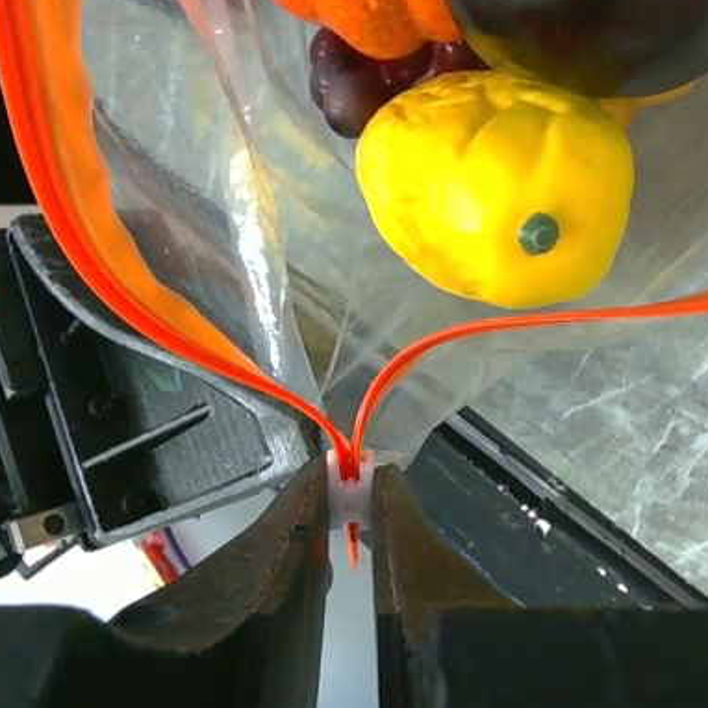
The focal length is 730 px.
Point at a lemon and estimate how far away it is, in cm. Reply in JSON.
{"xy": [497, 184], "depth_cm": 14.7}
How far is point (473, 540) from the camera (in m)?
0.387
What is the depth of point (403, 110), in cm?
16.4
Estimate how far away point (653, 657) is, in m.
0.032
